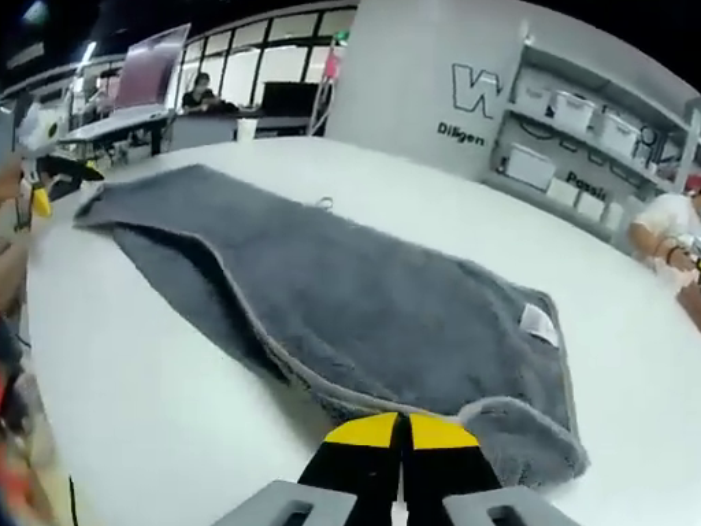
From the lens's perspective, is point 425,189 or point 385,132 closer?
point 425,189

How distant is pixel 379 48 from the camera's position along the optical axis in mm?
2330

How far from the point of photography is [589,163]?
1.821 meters

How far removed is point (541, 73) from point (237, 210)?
2.745 meters

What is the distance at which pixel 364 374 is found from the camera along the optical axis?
17.7 centimetres

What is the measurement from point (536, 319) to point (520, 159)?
216.3cm

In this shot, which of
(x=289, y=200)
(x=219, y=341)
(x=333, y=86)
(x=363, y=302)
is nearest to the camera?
(x=219, y=341)

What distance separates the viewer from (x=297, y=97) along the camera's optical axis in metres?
3.143

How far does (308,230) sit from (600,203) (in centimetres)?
244.6

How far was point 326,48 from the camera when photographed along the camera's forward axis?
10.349 ft

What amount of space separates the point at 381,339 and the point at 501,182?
2196 millimetres

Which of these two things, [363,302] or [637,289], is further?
[637,289]

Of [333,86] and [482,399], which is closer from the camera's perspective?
[482,399]

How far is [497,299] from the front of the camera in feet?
0.914

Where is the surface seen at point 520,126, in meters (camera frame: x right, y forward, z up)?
(1.472, 2.070, 1.269)

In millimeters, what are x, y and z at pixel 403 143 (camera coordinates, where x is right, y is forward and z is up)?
(491, 2679, 1199)

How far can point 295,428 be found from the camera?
0.465ft

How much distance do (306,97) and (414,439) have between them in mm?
3617

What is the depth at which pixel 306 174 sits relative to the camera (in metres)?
0.609

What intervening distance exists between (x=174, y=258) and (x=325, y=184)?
1.174ft

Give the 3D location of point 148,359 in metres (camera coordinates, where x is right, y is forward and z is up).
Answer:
(-0.145, 0.159, -0.063)

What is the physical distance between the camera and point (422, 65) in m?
2.279

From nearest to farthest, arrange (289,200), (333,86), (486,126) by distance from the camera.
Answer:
(289,200)
(486,126)
(333,86)
